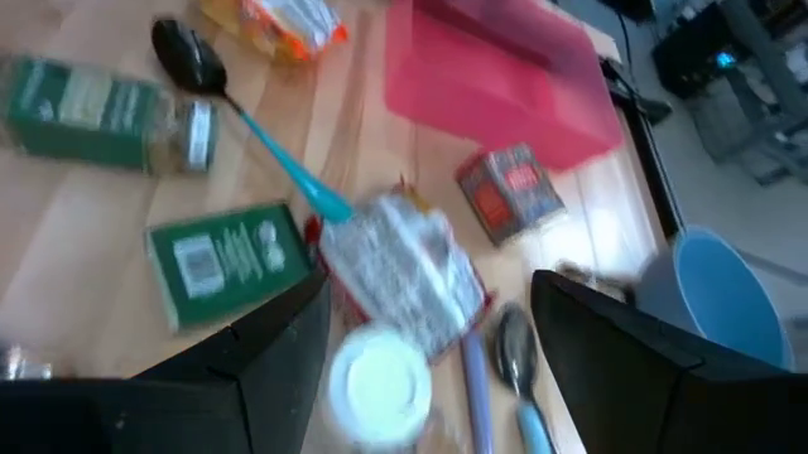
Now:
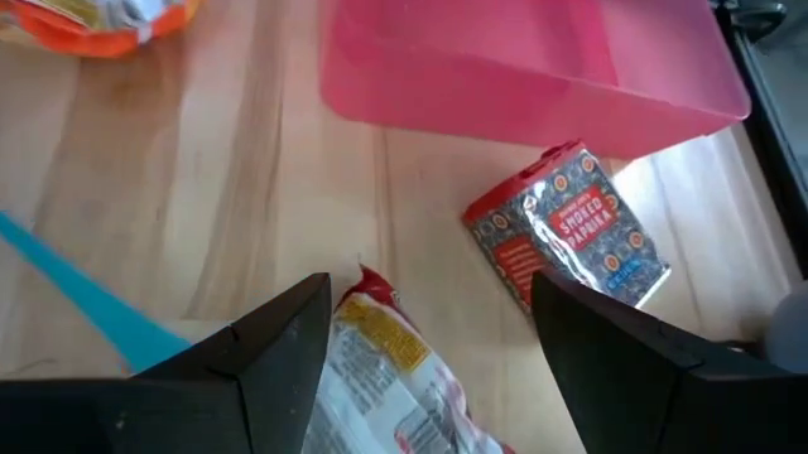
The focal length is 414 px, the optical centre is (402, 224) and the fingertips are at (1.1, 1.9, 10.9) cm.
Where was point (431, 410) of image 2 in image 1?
[437, 231]
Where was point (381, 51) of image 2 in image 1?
[427, 74]
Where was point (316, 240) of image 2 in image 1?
[377, 167]
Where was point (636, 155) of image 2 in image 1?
[565, 166]
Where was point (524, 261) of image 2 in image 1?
[489, 197]
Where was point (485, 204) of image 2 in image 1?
[470, 166]
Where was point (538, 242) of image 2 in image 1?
[497, 183]
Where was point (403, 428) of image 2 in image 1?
[424, 233]
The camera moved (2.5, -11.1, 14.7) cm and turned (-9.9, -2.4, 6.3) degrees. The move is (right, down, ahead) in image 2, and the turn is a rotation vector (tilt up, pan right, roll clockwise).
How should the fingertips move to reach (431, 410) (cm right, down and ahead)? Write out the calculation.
Same point in image 1: (437, 231)
Lens distortion: small
With the camera's turn undone = (437, 231) rotated by (9.9, 2.4, -6.3) degrees = (452, 154)
Shift in y = 154 - 410 = -256 px
Pixels from centre = 154 - 224 = -70 px
Depth = (focal length · move down - pixels from centre · move ahead) / shift = (414 · (-11.1) - (-70) · 14.7) / (-256) = (-4595.4 - (-1029)) / (-256) = -3566.4 / (-256) = 13.9 cm
Right of the camera = (x - centre x) · depth / focal length = (431 - 402) · 13.9 / 414 = 1.0 cm
Down from the camera = (y - centre y) · depth / focal length = (410 - 224) · 13.9 / 414 = 6.2 cm
From the fingertips = (right, down, depth) - fingertips = (1.0, 6.2, 13.9) - (1.1, 1.9, 10.9) = (-0.1, 4.3, 3.0) cm
Is that point where the fingertips would close? no
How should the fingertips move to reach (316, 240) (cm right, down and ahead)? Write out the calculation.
Same point in image 1: (377, 167)
Lens distortion: small
With the camera's turn undone = (377, 167) rotated by (9.9, 2.4, -6.3) degrees = (383, 94)
Shift in y = 94 - 240 = -146 px
Pixels from centre = 94 - 224 = -130 px
Depth = (focal length · move down - pixels from centre · move ahead) / shift = (414 · (-11.1) - (-130) · 14.7) / (-146) = (-4595.4 - (-1911)) / (-146) = -2684.4 / (-146) = 18.4 cm
Right of the camera = (x - centre x) · depth / focal length = (316 - 402) · 18.4 / 414 = -3.8 cm
Down from the camera = (y - centre y) · depth / focal length = (240 - 224) · 18.4 / 414 = 0.7 cm
From the fingertips = (right, down, depth) - fingertips = (-3.8, 0.7, 18.4) - (1.1, 1.9, 10.9) = (-4.9, -1.2, 7.5) cm
Is that point where the fingertips would close? no
